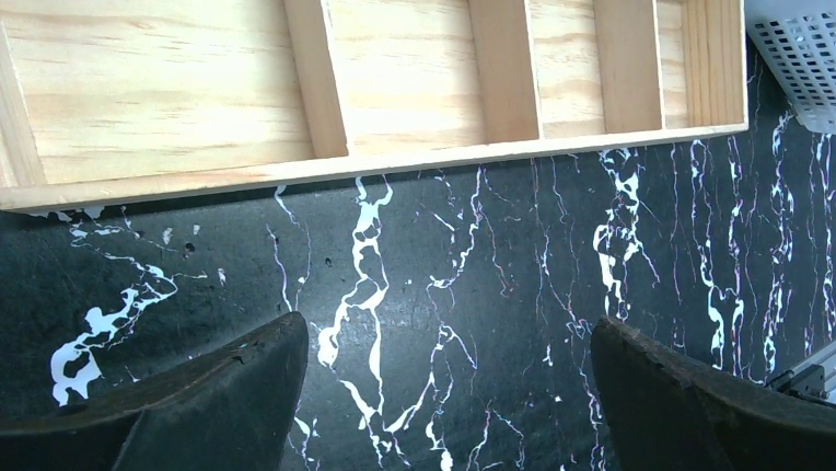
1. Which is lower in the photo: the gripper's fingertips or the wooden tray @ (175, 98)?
the gripper's fingertips
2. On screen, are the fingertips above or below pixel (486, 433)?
above
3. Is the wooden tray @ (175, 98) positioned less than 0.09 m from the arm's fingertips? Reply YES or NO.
NO
